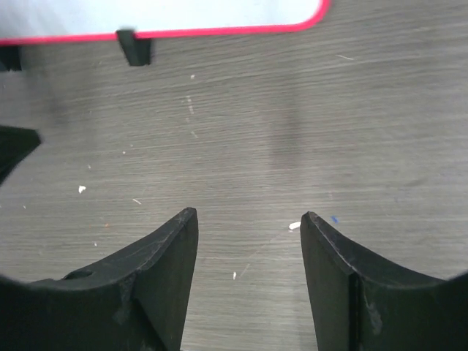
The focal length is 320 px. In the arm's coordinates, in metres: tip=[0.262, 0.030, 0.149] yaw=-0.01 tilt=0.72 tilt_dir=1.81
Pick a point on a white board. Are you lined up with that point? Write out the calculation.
White board: pixel (12, 22)
Going straight down, the gripper lands at: (284, 172)
Gap right in the picture ~ -0.252 m
Gap up in the picture ~ 0.136 m
Picture right, in the arm's axes = (cos(yaw), sin(yaw)) = (cos(-0.01), sin(-0.01)) = (1.000, -0.010)
Picture up, in the arm's axes = (-sin(yaw), cos(yaw)) = (0.010, 1.000)
Move = gap right * picture right + gap up * picture up = -0.252 * (1.000, -0.010) + 0.136 * (0.010, 1.000) = (-0.251, 0.139) m
New position = tip + move = (0.262, 0.030) + (-0.251, 0.139) = (0.011, 0.169) m
Distance to move = sqrt((-0.251)**2 + 0.139**2) = 0.287 m
Lined up (within 0.02 m)? 0.287 >= 0.02, so no
